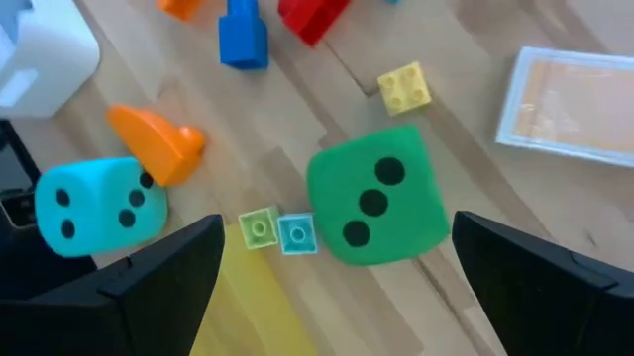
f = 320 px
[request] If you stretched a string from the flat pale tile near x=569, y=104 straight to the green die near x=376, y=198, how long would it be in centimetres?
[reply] about 14.5 cm
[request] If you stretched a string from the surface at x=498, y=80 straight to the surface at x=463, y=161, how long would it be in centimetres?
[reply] about 6.4 cm
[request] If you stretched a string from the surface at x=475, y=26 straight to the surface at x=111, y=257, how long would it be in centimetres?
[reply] about 43.1 cm
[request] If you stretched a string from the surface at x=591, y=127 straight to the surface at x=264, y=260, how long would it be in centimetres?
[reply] about 27.2 cm
